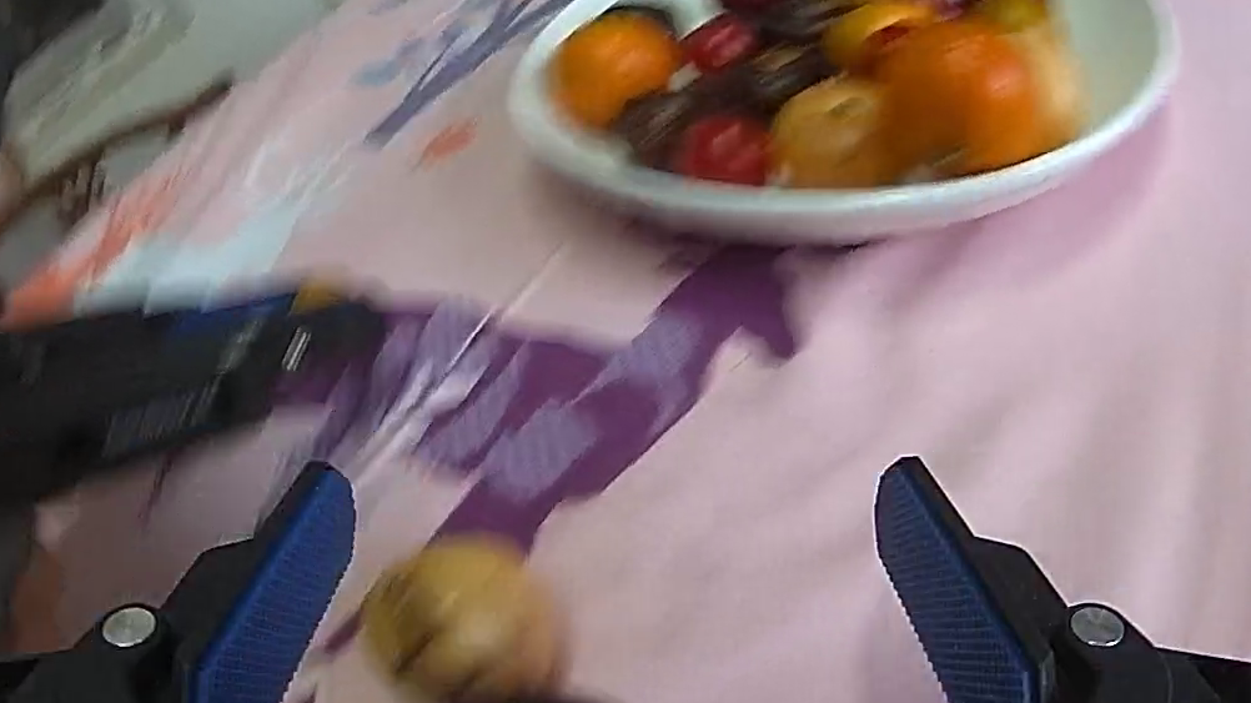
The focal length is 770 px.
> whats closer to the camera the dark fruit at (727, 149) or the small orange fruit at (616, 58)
the dark fruit
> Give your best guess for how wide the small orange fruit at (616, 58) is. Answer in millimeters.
about 50 mm
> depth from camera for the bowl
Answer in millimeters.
about 231 mm
